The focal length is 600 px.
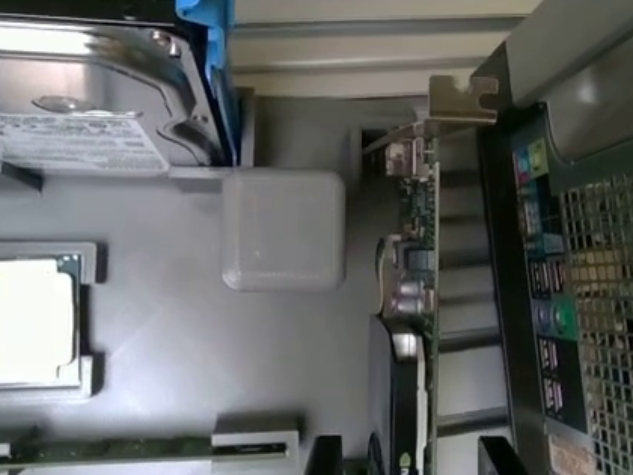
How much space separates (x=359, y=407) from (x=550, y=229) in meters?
0.117

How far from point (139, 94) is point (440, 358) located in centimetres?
19.0

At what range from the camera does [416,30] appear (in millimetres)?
297

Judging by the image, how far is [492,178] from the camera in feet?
0.905

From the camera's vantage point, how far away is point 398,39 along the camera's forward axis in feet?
0.972

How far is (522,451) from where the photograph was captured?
0.267m

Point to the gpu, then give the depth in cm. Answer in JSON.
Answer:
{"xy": [406, 311], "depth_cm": 20.8}

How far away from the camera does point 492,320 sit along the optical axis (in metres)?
0.283

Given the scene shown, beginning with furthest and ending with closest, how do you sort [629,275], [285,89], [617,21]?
[285,89]
[629,275]
[617,21]

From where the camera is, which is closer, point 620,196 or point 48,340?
point 620,196

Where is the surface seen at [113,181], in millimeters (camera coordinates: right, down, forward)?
(-90, -25, 271)

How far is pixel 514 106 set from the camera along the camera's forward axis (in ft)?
0.786

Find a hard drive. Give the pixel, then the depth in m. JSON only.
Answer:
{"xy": [35, 86], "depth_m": 0.152}

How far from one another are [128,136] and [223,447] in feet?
0.441

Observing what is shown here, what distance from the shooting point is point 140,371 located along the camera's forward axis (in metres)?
0.266

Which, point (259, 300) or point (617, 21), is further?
point (259, 300)

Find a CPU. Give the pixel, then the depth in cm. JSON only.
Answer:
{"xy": [20, 320], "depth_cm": 25.1}

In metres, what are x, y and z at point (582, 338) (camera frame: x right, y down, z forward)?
(0.106, 0.040, 0.228)

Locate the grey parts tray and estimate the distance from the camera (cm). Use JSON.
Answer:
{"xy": [187, 356], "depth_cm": 26.8}

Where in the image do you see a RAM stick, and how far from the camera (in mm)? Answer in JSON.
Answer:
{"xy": [112, 451], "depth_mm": 254}

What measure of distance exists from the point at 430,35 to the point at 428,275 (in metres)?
0.155

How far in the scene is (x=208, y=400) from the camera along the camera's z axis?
26.7cm
